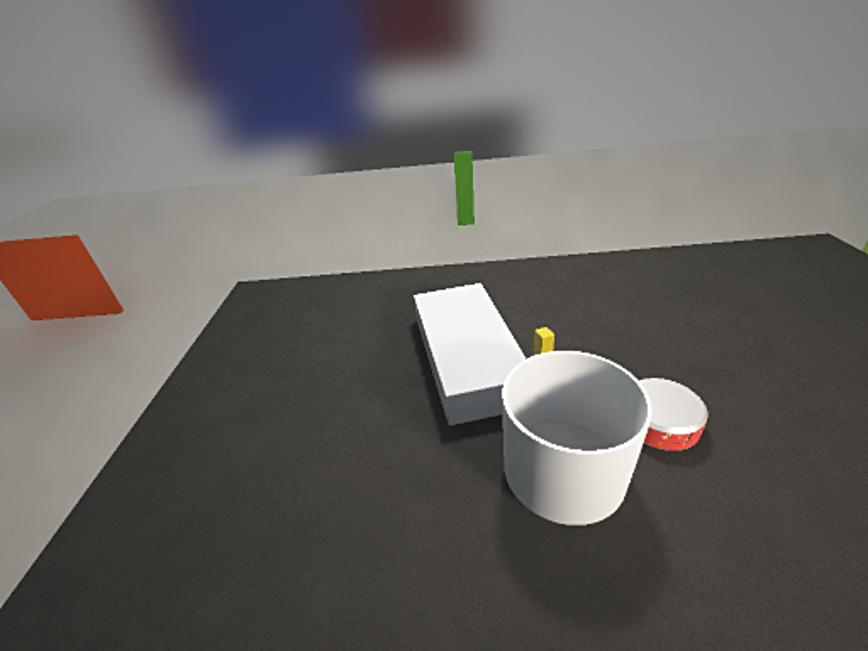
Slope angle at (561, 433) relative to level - 0°
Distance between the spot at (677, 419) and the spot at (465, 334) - 268 mm
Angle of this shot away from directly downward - 55°
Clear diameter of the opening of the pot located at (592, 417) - 125 mm
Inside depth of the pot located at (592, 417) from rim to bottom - 103 mm
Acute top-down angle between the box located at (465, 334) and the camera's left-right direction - 79°
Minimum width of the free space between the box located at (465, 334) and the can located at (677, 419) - 98 mm
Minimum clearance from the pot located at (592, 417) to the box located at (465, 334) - 27 mm
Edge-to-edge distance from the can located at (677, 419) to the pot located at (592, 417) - 29 mm
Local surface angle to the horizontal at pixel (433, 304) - 0°
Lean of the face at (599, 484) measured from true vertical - 1°
